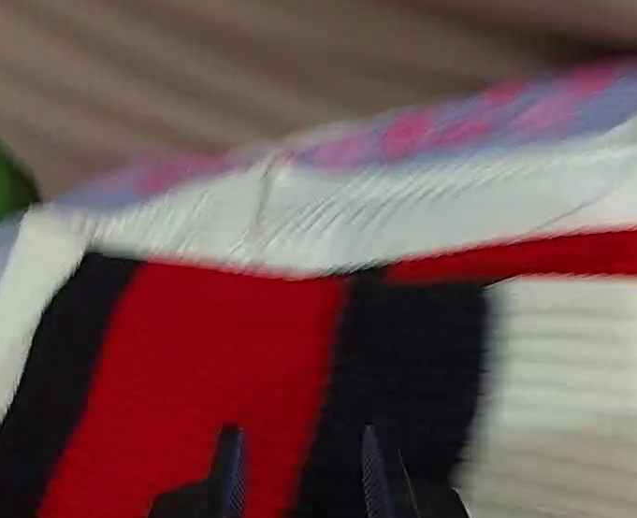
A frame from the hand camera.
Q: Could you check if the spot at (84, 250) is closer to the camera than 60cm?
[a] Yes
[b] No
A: a
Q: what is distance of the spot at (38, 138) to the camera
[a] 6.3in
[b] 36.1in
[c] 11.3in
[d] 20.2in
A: d
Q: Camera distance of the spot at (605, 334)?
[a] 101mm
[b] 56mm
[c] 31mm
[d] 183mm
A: d
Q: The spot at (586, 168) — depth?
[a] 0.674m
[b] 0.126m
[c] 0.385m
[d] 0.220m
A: d
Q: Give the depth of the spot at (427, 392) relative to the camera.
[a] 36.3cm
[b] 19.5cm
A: b
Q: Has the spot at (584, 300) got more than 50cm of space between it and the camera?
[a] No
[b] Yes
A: a
